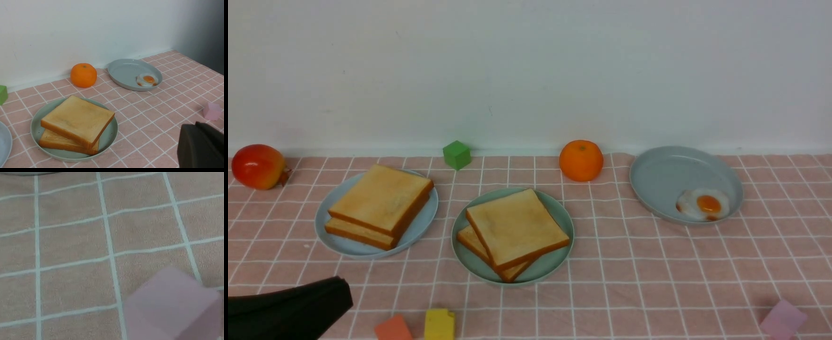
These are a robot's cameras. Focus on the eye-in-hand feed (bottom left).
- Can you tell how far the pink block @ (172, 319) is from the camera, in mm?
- Looks like 248 mm.
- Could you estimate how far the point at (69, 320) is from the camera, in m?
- Looks like 0.30 m.
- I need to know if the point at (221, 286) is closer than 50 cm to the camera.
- yes
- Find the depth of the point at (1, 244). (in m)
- Around 0.36 m.
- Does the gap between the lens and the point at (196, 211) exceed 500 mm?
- no
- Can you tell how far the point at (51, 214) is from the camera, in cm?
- It's about 37 cm away.
